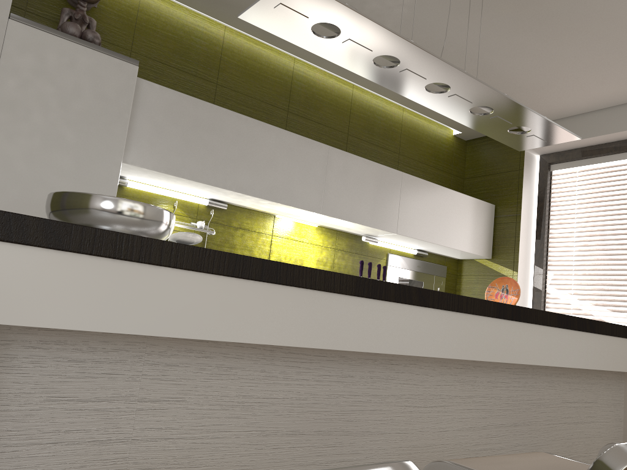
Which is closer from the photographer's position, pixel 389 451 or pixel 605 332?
pixel 389 451

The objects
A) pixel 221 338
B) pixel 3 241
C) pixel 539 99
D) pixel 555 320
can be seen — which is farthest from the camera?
pixel 539 99

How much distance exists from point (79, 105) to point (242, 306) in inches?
61.6

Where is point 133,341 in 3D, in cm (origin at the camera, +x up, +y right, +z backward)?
(-25, -42, -128)

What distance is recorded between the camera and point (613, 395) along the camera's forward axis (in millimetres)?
2673

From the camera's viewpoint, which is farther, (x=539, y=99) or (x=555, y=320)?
(x=539, y=99)

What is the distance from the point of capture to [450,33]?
120 inches

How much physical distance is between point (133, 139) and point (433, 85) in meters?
2.10

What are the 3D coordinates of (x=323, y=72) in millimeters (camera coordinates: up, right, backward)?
(1126, 70, -3762)

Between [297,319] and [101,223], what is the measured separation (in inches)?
20.1

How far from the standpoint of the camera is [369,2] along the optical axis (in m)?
2.84

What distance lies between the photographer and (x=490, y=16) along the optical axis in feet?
9.30

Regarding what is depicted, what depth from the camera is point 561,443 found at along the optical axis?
2.37 metres

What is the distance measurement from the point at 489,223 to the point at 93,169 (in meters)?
3.02

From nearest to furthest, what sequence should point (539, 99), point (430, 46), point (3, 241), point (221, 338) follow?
1. point (3, 241)
2. point (221, 338)
3. point (430, 46)
4. point (539, 99)

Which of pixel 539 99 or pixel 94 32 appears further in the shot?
pixel 539 99

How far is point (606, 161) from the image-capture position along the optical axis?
386 centimetres

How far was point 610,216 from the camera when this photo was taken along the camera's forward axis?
1234 centimetres

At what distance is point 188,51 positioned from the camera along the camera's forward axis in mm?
3157

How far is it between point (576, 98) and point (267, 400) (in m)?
3.18

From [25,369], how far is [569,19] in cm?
288

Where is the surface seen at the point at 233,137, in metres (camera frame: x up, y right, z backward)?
(0.53, -0.43, -2.93)

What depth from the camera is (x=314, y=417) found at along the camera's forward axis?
1581mm
